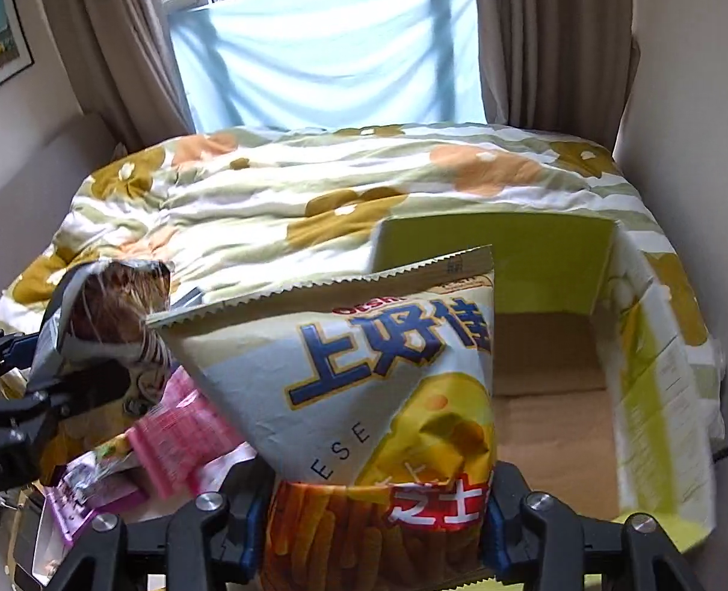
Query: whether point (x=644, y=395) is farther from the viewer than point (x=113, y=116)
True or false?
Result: false
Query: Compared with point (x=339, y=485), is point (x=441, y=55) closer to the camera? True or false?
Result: false
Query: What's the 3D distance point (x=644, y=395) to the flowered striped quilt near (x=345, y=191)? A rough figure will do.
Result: ~82 centimetres
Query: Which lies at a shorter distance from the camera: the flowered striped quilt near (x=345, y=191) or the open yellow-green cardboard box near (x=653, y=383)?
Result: the open yellow-green cardboard box
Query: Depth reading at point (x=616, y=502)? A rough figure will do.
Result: ~23 centimetres
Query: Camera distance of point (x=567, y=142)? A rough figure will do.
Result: ~104 centimetres
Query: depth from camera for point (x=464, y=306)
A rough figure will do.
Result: ~10 centimetres
